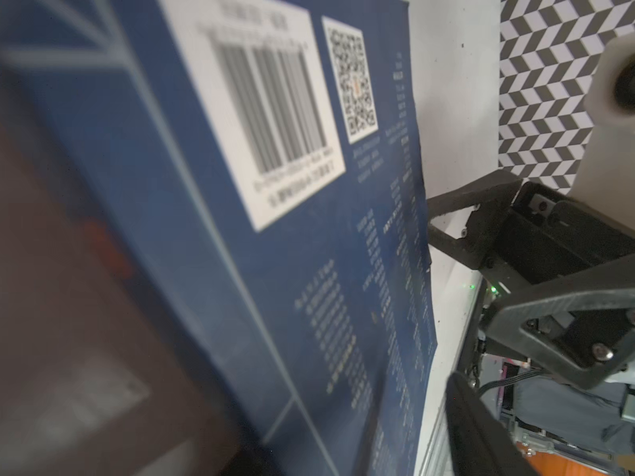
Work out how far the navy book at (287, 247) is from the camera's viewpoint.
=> Approx. 6.0 cm.
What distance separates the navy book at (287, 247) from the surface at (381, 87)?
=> Approx. 6.0 cm.
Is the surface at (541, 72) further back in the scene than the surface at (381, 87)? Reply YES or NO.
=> YES.
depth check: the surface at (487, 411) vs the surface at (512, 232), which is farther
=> The surface at (512, 232).
